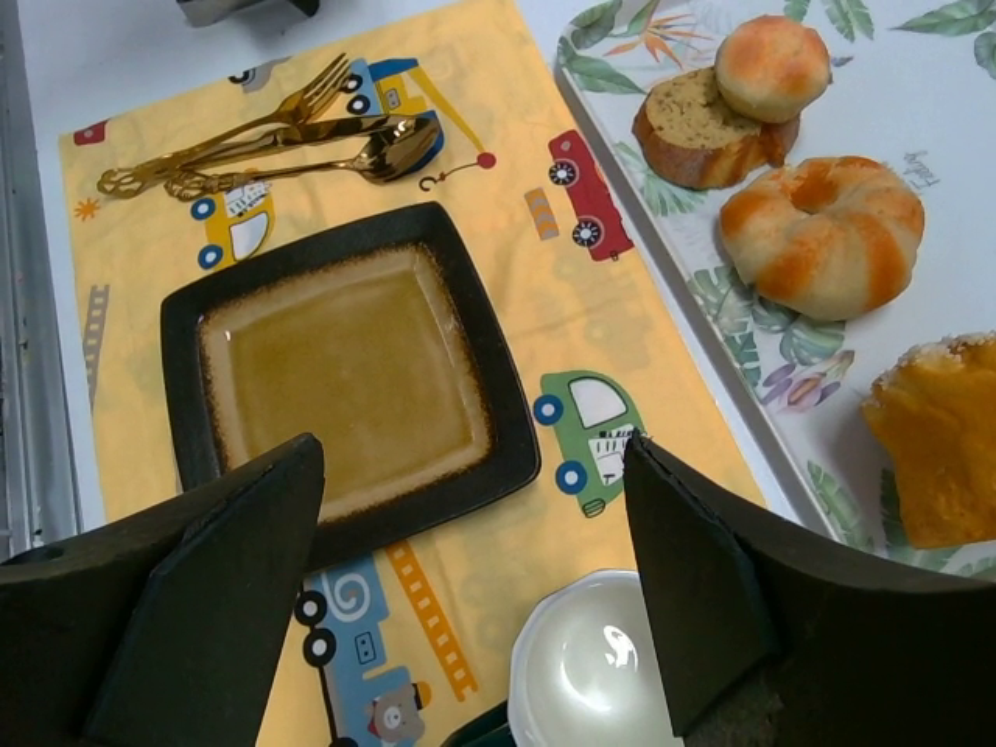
In the left-right direction, how far is the small round roll at [772, 63] from the fingers?
[a] left by 7 in
[b] right by 7 in
[b] right by 7 in

How far away along the pointing direction is the black rectangular plate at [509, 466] from the gripper fingertips?
[a] 16 in
[b] 4 in
[c] 8 in
[d] 33 in
[b] 4 in

How far would the fingers have to move in a straight line to touch the bread at [701, 147]?
[a] 12 in
[b] 21 in
[c] 34 in
[d] 57 in
[a] 12 in

Along the approach direction, how far must the gripper still advance to reach the small round roll at [772, 63]?
[a] 18 in
[b] 44 in
[c] 11 in
[d] 28 in
[c] 11 in

